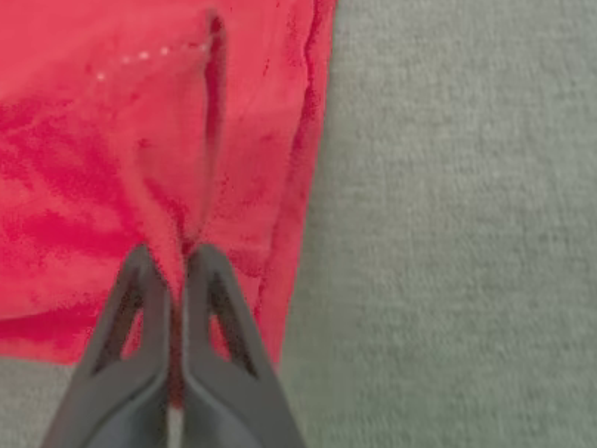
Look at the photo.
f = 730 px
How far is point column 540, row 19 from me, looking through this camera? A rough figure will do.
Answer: 22 cm
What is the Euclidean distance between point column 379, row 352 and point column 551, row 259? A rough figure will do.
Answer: 5 cm
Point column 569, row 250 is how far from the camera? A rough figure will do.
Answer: 18 cm
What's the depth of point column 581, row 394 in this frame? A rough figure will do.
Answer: 16 cm
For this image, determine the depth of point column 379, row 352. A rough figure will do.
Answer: 17 cm
